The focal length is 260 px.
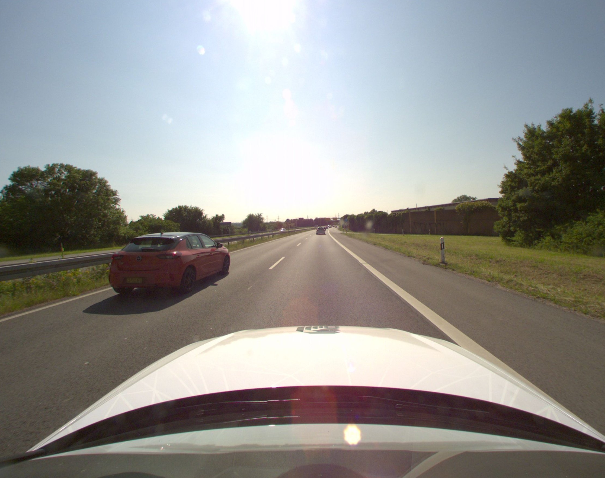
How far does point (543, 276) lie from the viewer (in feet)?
27.1

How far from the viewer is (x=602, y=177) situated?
17237mm

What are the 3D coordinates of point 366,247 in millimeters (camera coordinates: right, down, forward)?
(4616, 578, 18627)

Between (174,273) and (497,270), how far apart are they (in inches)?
400

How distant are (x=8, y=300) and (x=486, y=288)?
10.6 meters

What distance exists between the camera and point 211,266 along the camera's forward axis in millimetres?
7750

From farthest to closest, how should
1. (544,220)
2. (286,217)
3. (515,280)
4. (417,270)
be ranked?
(286,217)
(544,220)
(417,270)
(515,280)

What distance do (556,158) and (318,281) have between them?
25762mm

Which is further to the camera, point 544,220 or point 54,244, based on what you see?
point 54,244

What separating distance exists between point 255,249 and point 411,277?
1285 centimetres

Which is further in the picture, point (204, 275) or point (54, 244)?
point (54, 244)

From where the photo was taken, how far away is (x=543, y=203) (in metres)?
20.0

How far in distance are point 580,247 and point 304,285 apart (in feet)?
66.7

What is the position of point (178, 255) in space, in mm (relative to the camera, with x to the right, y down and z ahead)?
(-2753, 349, 6041)

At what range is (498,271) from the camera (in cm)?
880

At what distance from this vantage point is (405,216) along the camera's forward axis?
180 ft

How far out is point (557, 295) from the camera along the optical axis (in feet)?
17.2

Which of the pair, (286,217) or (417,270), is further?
(286,217)

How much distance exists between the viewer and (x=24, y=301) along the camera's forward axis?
5976 mm

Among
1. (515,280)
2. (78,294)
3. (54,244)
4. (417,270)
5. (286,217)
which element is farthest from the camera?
(286,217)

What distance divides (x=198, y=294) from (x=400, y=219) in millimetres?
55706

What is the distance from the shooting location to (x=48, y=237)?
93.6 ft

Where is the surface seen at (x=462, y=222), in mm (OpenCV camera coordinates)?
(27563, -2815, 43845)
